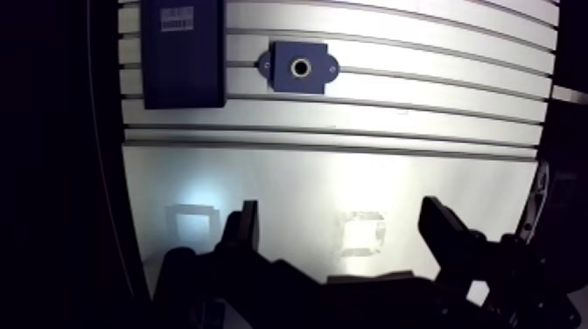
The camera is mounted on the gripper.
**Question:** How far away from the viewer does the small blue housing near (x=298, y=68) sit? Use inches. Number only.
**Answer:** 18.6

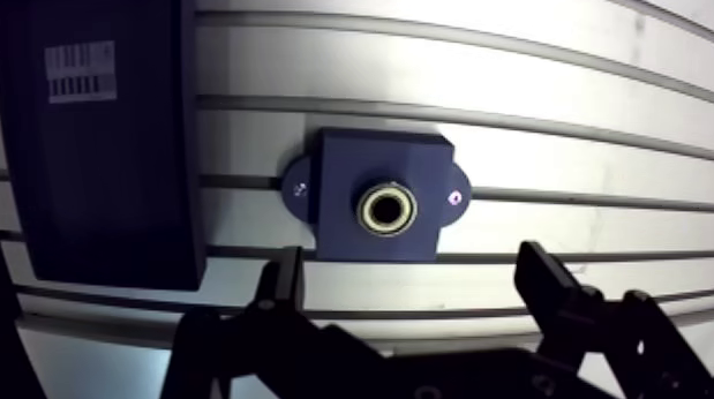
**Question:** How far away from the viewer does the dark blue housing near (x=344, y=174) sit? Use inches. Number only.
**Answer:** 9.6

